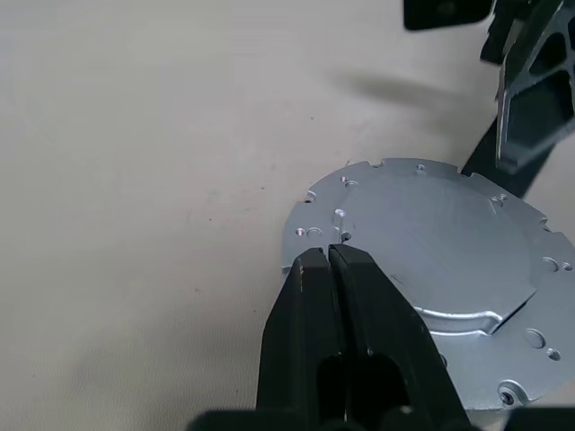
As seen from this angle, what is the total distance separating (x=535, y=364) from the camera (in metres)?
0.095

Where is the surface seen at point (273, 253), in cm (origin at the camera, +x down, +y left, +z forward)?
(1.4, 0.6, 14.3)

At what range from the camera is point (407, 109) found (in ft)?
0.695

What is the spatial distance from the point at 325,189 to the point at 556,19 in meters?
0.086

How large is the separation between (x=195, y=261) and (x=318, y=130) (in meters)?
0.100

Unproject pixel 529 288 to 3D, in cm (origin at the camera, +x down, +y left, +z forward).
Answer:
(2.1, -7.3, 10.6)

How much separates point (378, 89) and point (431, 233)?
13.4cm

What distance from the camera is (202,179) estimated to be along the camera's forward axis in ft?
0.541

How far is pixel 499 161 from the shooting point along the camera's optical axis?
12.7 centimetres

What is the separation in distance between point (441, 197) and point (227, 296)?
86 millimetres

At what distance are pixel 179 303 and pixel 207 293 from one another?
0.034 ft

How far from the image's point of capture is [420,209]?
0.128 metres

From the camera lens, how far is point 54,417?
0.102m

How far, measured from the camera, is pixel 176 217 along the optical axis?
0.150m

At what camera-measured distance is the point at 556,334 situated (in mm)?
100

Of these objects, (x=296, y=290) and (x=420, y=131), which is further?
(x=420, y=131)

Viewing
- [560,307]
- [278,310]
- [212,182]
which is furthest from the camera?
[212,182]

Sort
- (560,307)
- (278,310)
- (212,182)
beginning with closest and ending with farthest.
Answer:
(278,310), (560,307), (212,182)

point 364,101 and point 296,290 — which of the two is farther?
point 364,101

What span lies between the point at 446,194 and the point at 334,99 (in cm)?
10.7

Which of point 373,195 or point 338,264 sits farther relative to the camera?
point 373,195

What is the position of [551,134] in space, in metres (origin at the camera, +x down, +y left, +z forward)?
(-0.028, -0.088, 0.117)

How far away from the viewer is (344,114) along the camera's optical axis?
0.667ft
